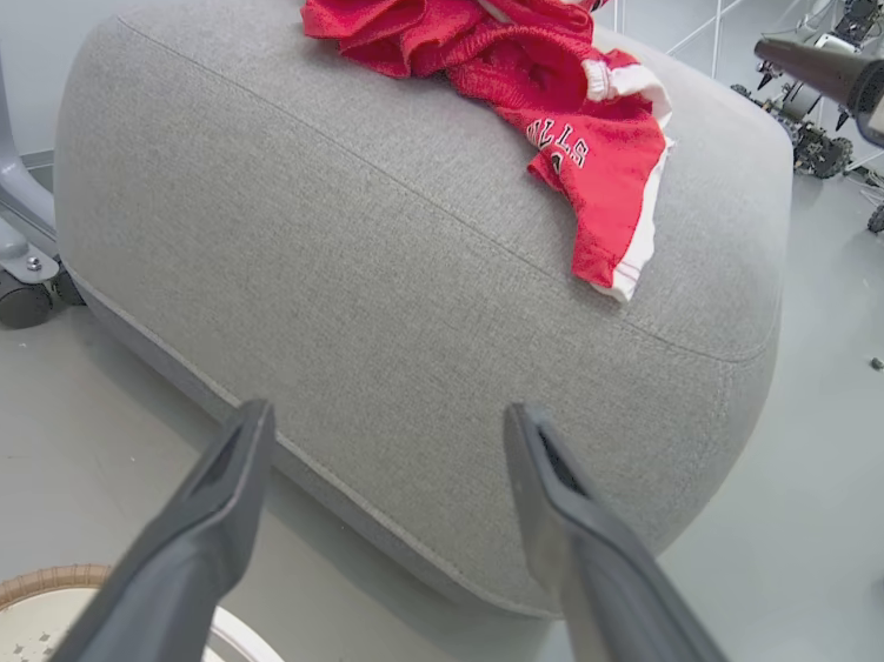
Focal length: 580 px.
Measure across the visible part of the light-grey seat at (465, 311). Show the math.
True span ~ 53.8 cm
Edge pixels: (64, 260), (773, 351)
Apparent span = sqrt((773 - 64)**2 + (351 - 260)**2) = 715 px
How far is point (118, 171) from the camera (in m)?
0.420
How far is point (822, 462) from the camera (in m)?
0.891
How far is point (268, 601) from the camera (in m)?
0.482
